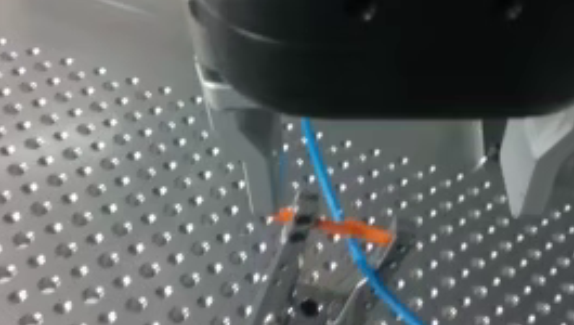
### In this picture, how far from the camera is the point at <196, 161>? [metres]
0.390 m

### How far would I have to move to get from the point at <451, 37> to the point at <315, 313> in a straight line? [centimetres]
13.3 cm

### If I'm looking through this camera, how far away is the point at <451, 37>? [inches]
3.2 in

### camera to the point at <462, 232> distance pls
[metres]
0.399 m

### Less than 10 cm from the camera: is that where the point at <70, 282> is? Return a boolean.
false

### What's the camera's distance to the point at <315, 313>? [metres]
0.198 m

